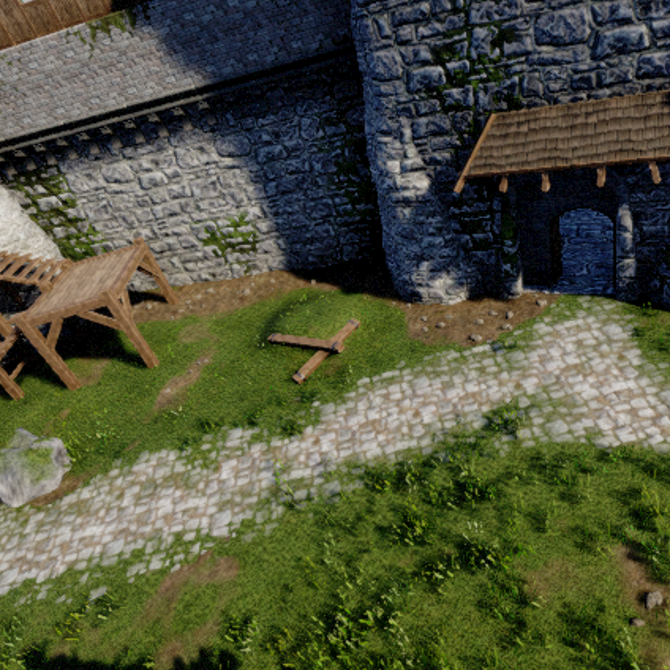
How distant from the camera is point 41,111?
18568 millimetres

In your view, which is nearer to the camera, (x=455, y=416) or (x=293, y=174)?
(x=455, y=416)

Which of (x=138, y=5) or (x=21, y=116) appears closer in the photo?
(x=138, y=5)

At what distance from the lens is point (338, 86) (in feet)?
53.5

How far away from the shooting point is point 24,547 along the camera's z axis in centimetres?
1406

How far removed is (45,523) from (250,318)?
9093 millimetres

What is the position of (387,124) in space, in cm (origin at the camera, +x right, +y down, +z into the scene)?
(158, -615, 1442)

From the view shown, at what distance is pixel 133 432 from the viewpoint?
16.4 meters

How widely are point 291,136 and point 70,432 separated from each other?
1227 centimetres

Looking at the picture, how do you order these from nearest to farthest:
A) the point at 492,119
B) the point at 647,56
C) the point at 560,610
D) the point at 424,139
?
the point at 560,610 < the point at 647,56 < the point at 492,119 < the point at 424,139

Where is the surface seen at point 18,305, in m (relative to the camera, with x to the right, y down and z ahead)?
(-12.33, -1.20, 21.01)

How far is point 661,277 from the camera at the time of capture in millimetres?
13341

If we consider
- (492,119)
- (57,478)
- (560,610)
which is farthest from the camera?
(57,478)

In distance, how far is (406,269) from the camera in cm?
1692

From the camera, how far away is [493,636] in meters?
8.73

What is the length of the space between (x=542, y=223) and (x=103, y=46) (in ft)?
49.3

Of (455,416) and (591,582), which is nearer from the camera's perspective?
(591,582)

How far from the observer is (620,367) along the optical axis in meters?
12.4

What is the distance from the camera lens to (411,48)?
42.0ft

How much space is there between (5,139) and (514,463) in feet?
68.1

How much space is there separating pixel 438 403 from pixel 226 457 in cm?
598

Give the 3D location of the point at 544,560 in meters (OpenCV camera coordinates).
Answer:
(4.00, 4.25, 9.41)

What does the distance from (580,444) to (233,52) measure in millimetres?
15106
